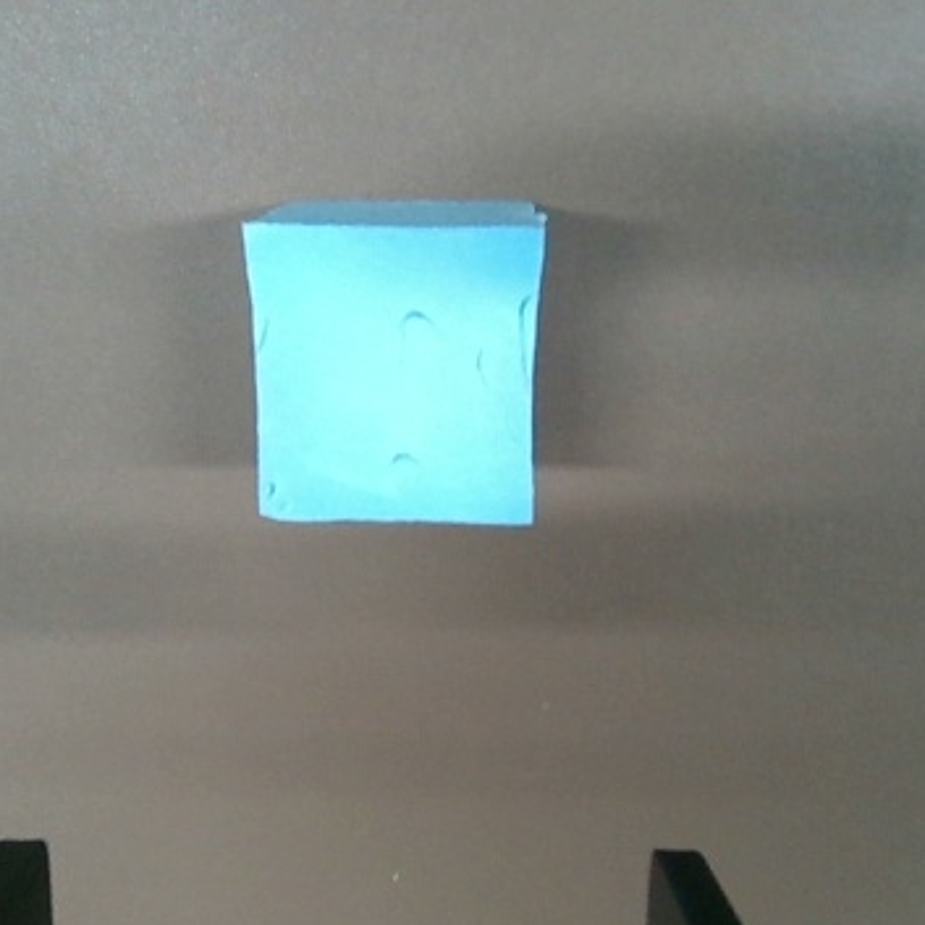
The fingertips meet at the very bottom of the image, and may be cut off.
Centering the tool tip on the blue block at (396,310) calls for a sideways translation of 0.007 metres to the right.
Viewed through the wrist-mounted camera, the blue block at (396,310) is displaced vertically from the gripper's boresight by 0.101 metres up.
